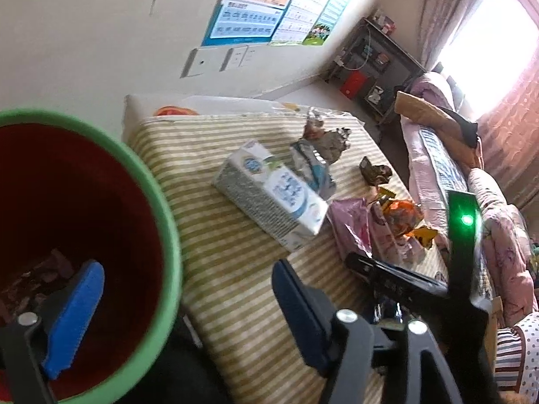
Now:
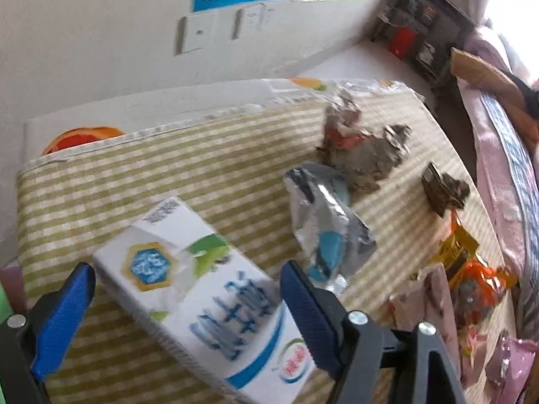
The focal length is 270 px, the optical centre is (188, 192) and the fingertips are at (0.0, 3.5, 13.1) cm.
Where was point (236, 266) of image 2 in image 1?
[284, 170]
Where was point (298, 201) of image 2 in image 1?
[297, 158]
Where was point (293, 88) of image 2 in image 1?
[282, 108]
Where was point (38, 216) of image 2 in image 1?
[165, 147]
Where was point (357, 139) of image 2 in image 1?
[323, 132]
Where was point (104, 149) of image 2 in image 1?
[193, 120]
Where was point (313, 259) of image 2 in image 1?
[311, 177]
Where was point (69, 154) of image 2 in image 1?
[175, 119]
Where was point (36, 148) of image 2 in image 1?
[146, 111]
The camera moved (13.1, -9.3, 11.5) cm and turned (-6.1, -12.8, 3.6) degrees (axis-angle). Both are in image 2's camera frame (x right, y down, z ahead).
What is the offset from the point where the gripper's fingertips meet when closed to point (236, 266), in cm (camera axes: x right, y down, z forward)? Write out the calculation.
In image 1: (284, 170)
Lens distortion: small
Corrected for the turn = (284, 170) rotated by (6.1, 12.8, -3.6) degrees = (359, 127)
Shift in y = 127 - 266 = -139 px
Pixels from centre = 127 - 192 = -65 px
Depth = (focal length * move down - pixels from centre * move ahead) / shift = (270 * (-9.3) - (-65) * 11.5) / (-139) = (-2511 - (-747.5)) / (-139) = -1763.5 / (-139) = 12.7 cm
Right of the camera = (x - centre x) * depth / focal length = (236 - 188) * 12.7 / 270 = 2.3 cm
Down from the camera = (y - centre y) * depth / focal length = (266 - 192) * 12.7 / 270 = 3.5 cm
Offset = (right, down, depth) - fingertips = (2.3, 3.5, 12.7) - (0.0, 3.5, 13.1) = (2.3, 0.0, -0.4) cm
If I closed now, would that point be between the fingertips? maybe
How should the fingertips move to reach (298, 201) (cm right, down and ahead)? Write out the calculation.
In image 1: (297, 158)
Lens distortion: too large to triangulate
Depth by eye: about 15.6 cm
Right of the camera: about 6.7 cm
Down from the camera: about 0.5 cm
Offset = (right, down, depth) - fingertips = (6.7, 0.5, 15.6) - (0.0, 3.5, 13.1) = (6.7, -3.0, 2.5) cm
If I closed now, would that point be between the fingertips? no
